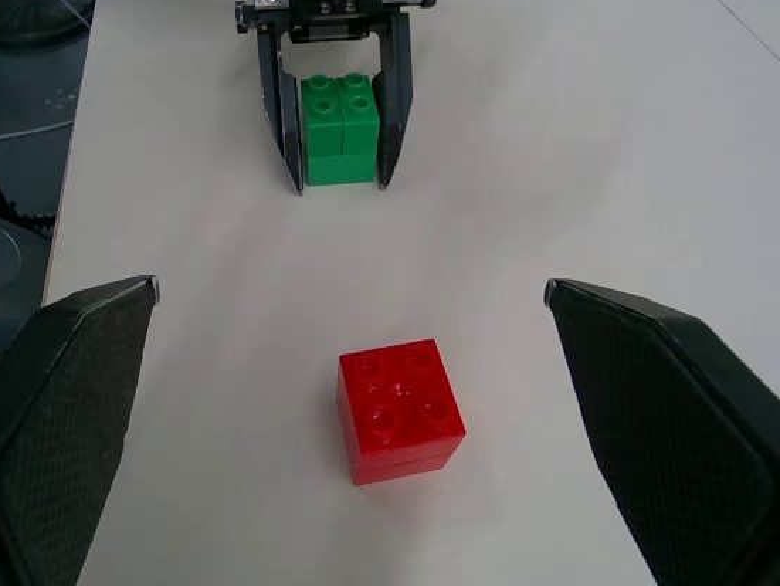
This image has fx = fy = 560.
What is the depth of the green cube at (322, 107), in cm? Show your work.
Physical size ≈ 3.5 cm
Edges: (320, 75), (325, 156)
Size in the image = √((325 - 320)² + (156 - 75)²) = 81 px
Distance = focal length · physical size / size in the image = 560 · 3.5 / 81 = 24.2 cm
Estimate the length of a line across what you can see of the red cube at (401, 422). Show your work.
Physical size ≈ 4.0 cm
Edges: (387, 348), (412, 473)
Size in the image = √((412 - 387)² + (473 - 348)²) = 127 px
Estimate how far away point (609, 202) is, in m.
0.25
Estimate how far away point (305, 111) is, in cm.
23.2
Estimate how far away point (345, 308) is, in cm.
22.1
